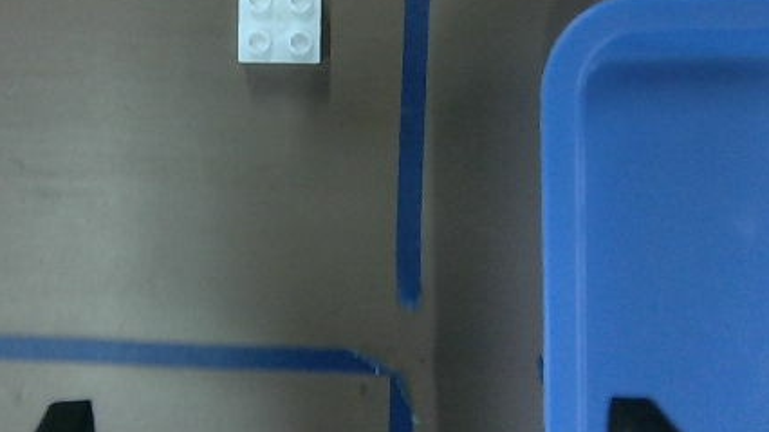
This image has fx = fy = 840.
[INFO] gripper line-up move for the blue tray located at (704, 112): 156 millimetres to the right, then 34 millimetres up
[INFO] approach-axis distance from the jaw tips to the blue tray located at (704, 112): 189 millimetres
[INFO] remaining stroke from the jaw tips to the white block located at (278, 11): 176 millimetres
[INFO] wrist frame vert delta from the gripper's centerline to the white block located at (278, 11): 75 millimetres up
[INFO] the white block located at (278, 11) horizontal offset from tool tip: 18 millimetres to the left
